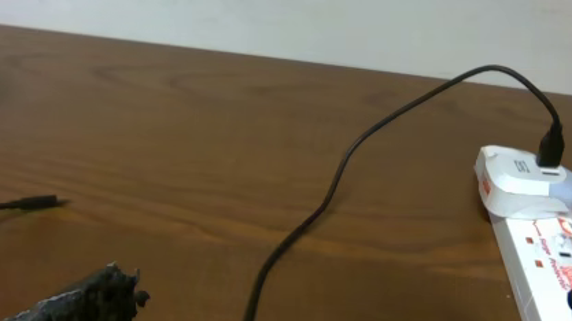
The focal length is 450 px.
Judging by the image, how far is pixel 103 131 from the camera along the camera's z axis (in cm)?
45.6

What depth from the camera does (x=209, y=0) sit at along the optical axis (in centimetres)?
59.4

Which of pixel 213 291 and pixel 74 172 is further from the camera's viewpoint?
pixel 74 172

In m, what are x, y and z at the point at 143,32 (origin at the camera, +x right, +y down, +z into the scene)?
(-0.195, -0.179, 0.638)

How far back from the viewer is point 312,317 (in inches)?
11.05

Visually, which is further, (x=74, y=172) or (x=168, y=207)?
(x=74, y=172)

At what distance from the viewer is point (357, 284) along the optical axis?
0.986 feet

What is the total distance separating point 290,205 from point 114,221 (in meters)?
0.132

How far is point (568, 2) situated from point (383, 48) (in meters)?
0.238

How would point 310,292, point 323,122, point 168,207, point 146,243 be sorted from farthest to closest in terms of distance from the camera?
1. point 323,122
2. point 168,207
3. point 146,243
4. point 310,292

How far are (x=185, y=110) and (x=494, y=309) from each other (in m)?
0.353

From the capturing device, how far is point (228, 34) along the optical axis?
0.616 metres

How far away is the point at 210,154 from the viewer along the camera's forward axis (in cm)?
42.4

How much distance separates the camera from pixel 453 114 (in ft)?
1.618

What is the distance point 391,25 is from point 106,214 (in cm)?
40.7

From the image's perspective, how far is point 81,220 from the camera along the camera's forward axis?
35.3 cm

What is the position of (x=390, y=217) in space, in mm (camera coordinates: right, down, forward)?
(84, 46, 353)

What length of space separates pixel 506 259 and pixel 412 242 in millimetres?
69

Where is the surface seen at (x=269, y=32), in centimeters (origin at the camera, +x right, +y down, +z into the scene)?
(-2.1, -17.4, 60.4)

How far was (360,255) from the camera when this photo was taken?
321mm

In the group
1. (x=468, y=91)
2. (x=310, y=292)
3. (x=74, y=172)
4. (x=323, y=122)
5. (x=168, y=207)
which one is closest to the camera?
(x=310, y=292)

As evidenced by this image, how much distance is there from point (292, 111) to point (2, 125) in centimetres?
28.1

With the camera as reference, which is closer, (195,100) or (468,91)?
(195,100)
